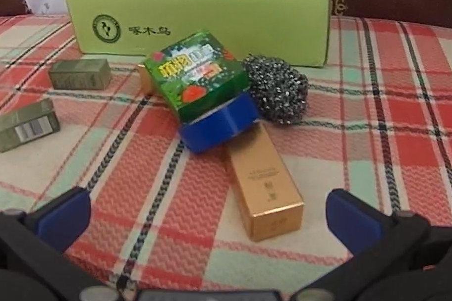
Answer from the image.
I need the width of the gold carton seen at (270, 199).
roughly 33 millimetres
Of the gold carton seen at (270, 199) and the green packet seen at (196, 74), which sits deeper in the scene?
the green packet
